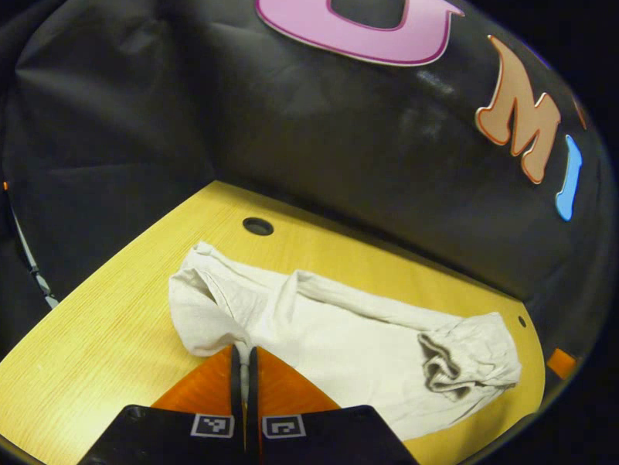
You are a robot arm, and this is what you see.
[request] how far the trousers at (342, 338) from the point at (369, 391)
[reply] From the trousers at (342, 338) to the point at (369, 391) it is 5.8 centimetres.
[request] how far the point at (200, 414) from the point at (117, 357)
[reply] From the point at (200, 414) to the point at (117, 357) it is 11.6 centimetres.
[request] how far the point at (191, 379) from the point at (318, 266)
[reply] From the point at (191, 379) to the point at (318, 266) it is 20.7 centimetres.
